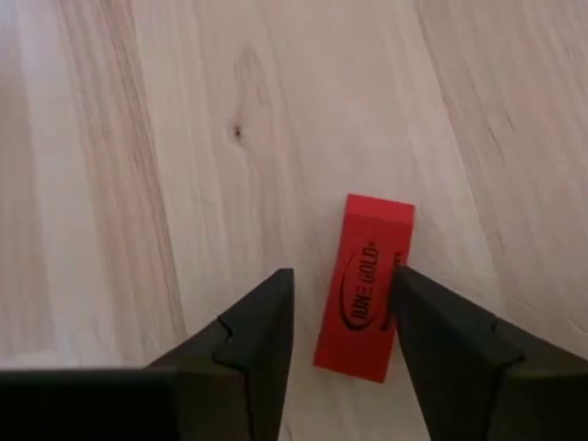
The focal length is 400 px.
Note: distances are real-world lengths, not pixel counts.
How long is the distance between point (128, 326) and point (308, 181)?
67 millimetres

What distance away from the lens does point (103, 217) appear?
0.411 ft

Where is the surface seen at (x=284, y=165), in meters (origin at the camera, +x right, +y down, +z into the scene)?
(-0.003, -0.016, 0.117)

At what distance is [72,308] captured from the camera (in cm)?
12.2

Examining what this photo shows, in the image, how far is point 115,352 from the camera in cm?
11.9

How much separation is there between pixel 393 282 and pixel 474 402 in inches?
1.68

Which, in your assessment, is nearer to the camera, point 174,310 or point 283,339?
point 283,339

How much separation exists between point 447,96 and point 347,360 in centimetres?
7.8

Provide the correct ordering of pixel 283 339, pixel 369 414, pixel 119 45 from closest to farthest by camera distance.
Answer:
pixel 283 339, pixel 369 414, pixel 119 45

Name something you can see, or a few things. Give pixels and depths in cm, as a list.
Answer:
- flat red rectangular block [364, 286]: 10.5 cm

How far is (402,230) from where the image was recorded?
0.104m

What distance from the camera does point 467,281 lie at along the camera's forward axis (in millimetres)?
104

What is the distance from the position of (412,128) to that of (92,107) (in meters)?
0.102

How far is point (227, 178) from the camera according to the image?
120 mm

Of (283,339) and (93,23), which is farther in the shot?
(93,23)

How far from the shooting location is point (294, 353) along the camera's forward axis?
0.362 ft

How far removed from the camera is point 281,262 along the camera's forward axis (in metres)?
0.114

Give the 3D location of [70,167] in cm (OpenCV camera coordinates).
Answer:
(-7.2, -1.7, 13.1)
